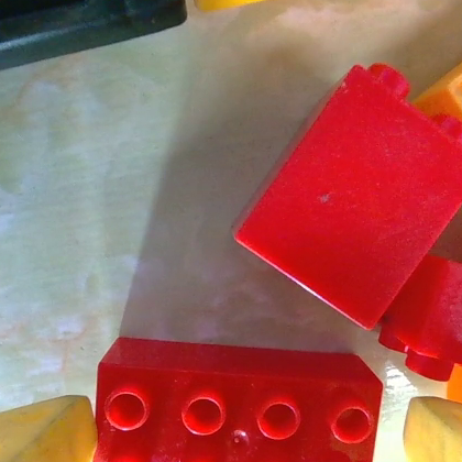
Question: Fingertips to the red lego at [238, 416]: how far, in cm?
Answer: approximately 0.6 centimetres

